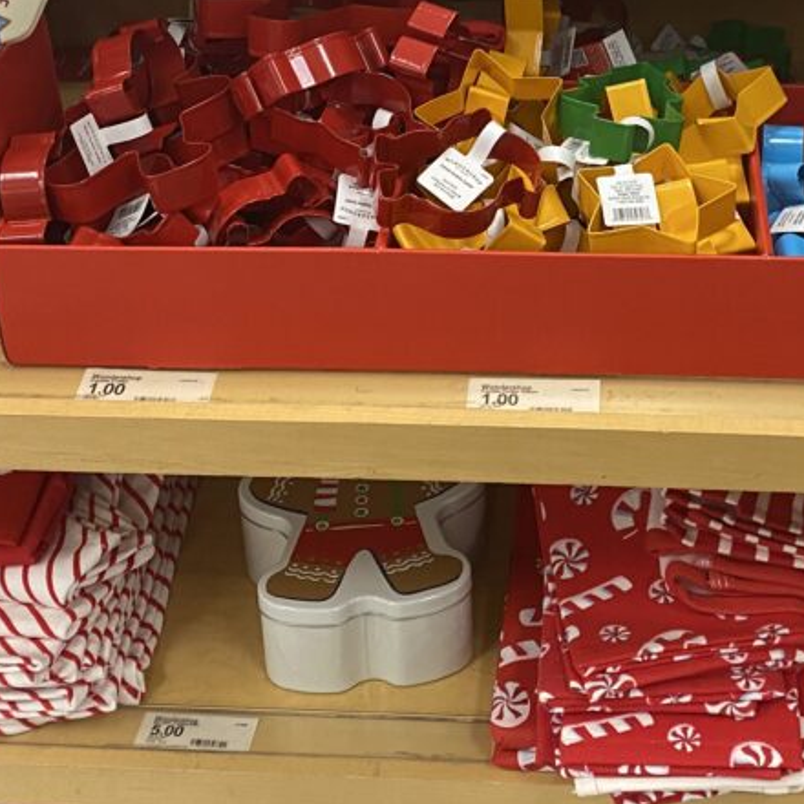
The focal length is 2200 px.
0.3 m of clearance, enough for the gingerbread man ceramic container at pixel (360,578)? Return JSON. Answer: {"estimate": true}
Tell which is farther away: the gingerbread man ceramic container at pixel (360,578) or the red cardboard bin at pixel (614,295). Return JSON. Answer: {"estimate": "gingerbread man ceramic container"}
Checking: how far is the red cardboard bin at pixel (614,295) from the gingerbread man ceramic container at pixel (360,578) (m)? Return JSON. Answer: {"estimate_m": 0.288}
